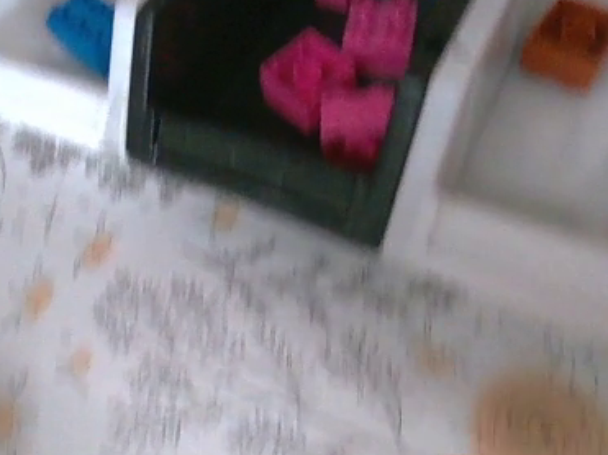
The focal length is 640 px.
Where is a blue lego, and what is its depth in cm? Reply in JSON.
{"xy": [79, 22], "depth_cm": 34.8}
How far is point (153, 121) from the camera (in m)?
0.272
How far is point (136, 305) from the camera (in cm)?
28.6
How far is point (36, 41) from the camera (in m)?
0.362
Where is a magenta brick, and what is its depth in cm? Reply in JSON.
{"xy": [381, 22], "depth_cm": 29.9}
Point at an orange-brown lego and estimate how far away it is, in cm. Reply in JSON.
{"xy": [574, 38], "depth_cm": 26.8}
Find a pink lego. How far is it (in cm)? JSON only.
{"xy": [312, 66], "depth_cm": 29.1}
